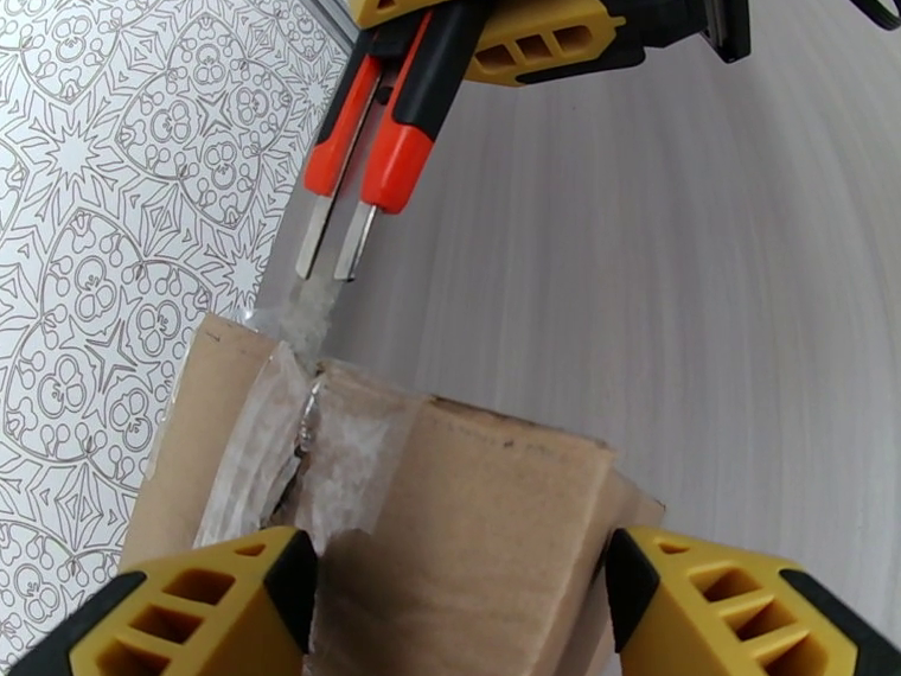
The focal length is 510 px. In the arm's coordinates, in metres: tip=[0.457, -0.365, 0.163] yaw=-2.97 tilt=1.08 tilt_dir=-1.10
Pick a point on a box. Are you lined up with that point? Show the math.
Box: pixel (475, 503)
Spot straight below the gripper: (467, 560)
Offset right in the picture: about 0.007 m
Offset up in the picture: about 0.010 m
Picture right, in the arm's axes = (cos(yaw), sin(yaw)) = (cos(-2.97), sin(-2.97)) = (-0.985, -0.171)
Picture up, in the arm's axes = (-sin(yaw), cos(yaw)) = (0.171, -0.985)
Move = offset right * picture right + offset up * picture up = 0.007 * (-0.985, -0.171) + 0.010 * (0.171, -0.985) = (-0.005, -0.011) m
New position = tip + move = (0.457, -0.365) + (-0.005, -0.011) = (0.452, -0.376) m
Length of the move = sqrt((-0.005)^2 + (-0.011)^2) = 0.012 m
Lined up (within 0.02 m)? 0.012 < 0.02, so yes
